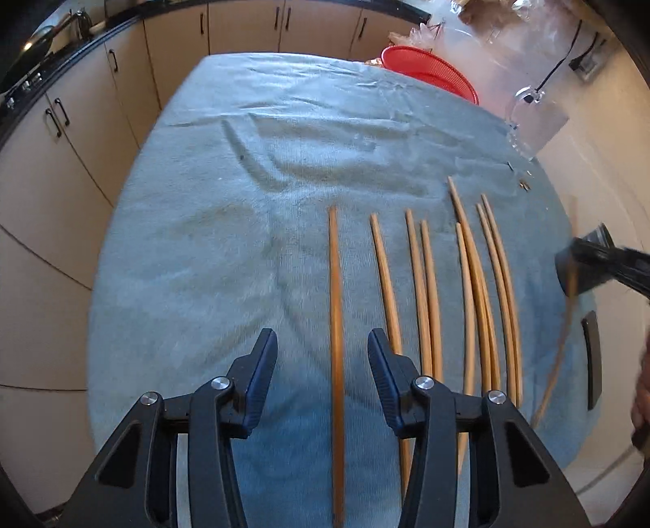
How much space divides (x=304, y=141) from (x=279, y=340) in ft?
0.590

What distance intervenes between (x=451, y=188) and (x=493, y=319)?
0.140 meters

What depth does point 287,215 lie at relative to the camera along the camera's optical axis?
18.2 cm

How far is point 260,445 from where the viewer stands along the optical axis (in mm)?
121

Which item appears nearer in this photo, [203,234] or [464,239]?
[203,234]

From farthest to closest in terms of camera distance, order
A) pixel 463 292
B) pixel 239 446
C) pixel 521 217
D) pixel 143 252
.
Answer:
pixel 521 217 → pixel 463 292 → pixel 143 252 → pixel 239 446

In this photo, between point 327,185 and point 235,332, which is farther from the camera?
point 327,185

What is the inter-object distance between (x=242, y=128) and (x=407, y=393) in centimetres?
25.1

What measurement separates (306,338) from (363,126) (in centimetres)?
23.2

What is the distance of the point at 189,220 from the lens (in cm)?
16.5

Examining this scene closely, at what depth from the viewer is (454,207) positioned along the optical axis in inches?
8.88

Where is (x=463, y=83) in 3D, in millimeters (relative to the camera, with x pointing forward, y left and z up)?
(564, -479, 638)

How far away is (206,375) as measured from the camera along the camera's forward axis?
0.428ft

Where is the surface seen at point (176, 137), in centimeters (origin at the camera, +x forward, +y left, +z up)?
(19.2, 14.5, 13.3)

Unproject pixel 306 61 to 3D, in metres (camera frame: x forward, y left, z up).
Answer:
(0.298, 0.027, 0.338)

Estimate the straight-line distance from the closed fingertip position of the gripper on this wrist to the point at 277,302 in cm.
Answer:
4.2

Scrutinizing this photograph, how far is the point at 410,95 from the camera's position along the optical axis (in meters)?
0.310

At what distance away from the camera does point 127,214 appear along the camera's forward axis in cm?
15.4

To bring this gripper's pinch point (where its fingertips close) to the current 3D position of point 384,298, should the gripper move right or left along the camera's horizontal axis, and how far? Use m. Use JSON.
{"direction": "right", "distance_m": 0.044}

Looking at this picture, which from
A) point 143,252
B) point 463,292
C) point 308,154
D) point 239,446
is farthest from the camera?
point 308,154

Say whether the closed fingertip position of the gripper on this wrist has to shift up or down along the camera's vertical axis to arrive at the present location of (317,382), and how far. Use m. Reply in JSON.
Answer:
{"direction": "down", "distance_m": 0.034}

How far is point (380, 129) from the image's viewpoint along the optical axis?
249 mm

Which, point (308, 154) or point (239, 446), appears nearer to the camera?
point (239, 446)

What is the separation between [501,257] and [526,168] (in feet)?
0.972

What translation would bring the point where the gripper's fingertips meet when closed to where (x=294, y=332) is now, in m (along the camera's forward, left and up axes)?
(0.022, 0.017, -0.004)

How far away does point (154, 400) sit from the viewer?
0.062 m

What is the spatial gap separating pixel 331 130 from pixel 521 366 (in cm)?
30.4
